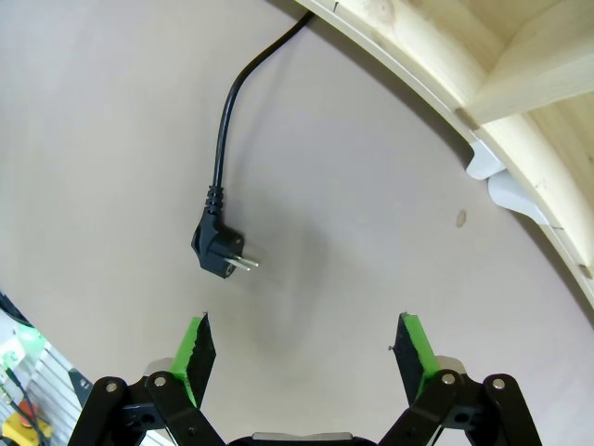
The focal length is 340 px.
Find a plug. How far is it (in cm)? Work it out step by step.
Position in the image: (217, 243)
Edges: (192, 246), (230, 228)
Size in the image = √((230 − 192)² + (246 − 228)²) = 42 px
True size ≈ 3.2 cm
Distance from the camera = focal length × true size / size in the image = 340 × 3.2 / 42 = 25.9 cm
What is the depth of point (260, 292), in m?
0.278
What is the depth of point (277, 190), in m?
0.271
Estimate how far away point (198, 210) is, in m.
0.269
